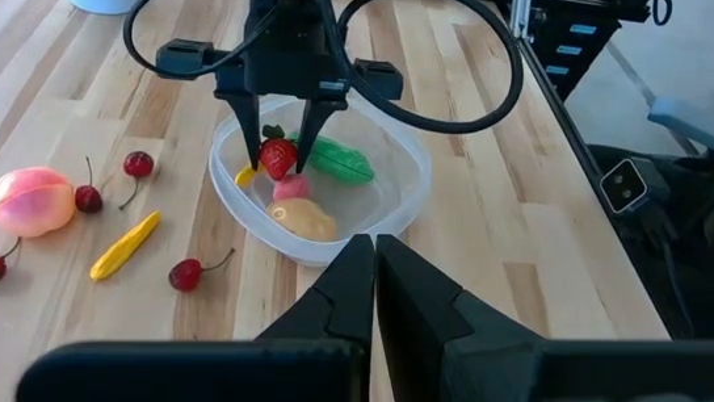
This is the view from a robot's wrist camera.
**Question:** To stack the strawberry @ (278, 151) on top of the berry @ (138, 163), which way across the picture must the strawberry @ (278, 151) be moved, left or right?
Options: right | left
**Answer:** left

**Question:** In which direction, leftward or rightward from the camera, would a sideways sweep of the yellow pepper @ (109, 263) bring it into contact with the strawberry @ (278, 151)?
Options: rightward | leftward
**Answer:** rightward

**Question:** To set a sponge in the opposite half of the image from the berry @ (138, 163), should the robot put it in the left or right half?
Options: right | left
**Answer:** right

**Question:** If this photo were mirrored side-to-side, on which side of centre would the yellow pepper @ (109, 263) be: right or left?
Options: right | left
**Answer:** right

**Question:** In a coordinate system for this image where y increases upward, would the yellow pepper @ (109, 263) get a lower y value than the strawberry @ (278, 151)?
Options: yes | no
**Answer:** yes

